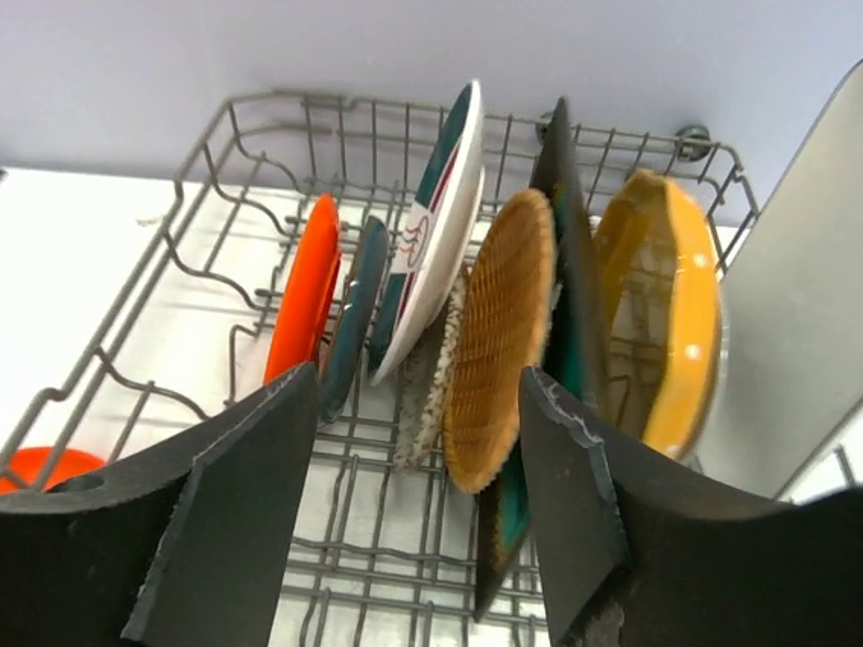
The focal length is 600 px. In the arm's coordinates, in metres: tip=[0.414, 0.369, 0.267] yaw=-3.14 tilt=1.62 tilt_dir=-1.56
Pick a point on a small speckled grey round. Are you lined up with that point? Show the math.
Small speckled grey round: pixel (436, 375)
Where the gripper would land, going straight down: (416, 632)
Offset right in the image ≈ 0.007 m
Offset up in the image ≈ 0.097 m
Image right, in the arm's axes = (cos(yaw), sin(yaw)) = (cos(-3.14), sin(-3.14)) = (-1.000, -0.002)
Image up, in the arm's axes = (-sin(yaw), cos(yaw)) = (0.002, -1.000)
Move = offset right × image right + offset up × image up = 0.007 × (-1.000, -0.002) + 0.097 × (0.002, -1.000) = (-0.007, -0.097) m
Target = tip + move = (0.414, 0.369) + (-0.007, -0.097) = (0.407, 0.272) m
Length of the move = √((-0.007)² + (-0.097)²) = 0.097 m
Lined up (within 0.02 m)? 0.097 ≥ 0.02, so no
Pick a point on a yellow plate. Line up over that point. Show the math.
Yellow plate: pixel (652, 239)
Where the gripper would land, going straight down: (416, 632)
Offset right in the image ≈ 0.122 m
Offset up in the image ≈ 0.161 m
Image right, in the arm's axes = (cos(yaw), sin(yaw)) = (cos(-3.14), sin(-3.14)) = (-1.000, -0.002)
Image up, in the arm's axes = (-sin(yaw), cos(yaw)) = (0.002, -1.000)
Move = offset right × image right + offset up × image up = 0.122 × (-1.000, -0.002) + 0.161 × (0.002, -1.000) = (-0.122, -0.161) m
Target = tip + move = (0.414, 0.369) + (-0.122, -0.161) = (0.292, 0.208) m
Length of the move = √((-0.122)² + (-0.161)²) = 0.202 m
Lined up before moving (within 0.02 m)? 0.202 ≥ 0.02, so no
